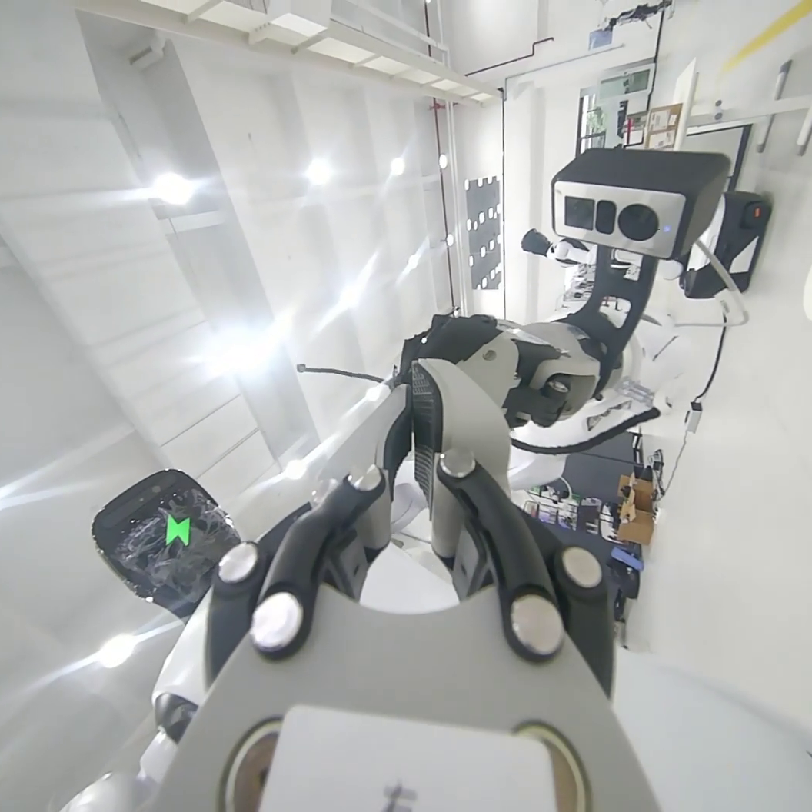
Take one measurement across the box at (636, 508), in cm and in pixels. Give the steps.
Real span ~ 76.1 cm
Edges: (635, 542), (637, 480)
Span in pixels = sqrt((637 - 635)**2 + (542 - 480)**2) = 62 px
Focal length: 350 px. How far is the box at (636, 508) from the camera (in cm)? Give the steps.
Distance from the camera = focal length * real span / span in pixels = 350 * 76.1 / 62 = 429.6 cm
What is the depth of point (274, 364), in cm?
491.7
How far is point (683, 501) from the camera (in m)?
3.119
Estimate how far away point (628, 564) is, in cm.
437.9
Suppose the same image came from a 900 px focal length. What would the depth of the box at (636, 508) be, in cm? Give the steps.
Distance from the camera = focal length * real span / span in pixels = 900 * 76.1 / 62 = 1104.7 cm
